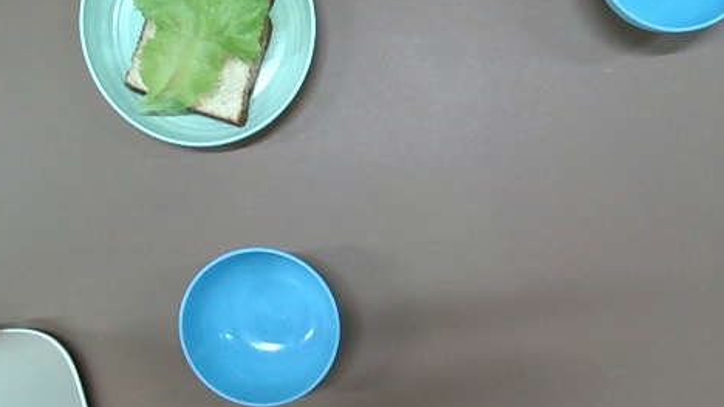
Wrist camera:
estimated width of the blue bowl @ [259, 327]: 13cm.
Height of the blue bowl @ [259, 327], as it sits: 5cm.
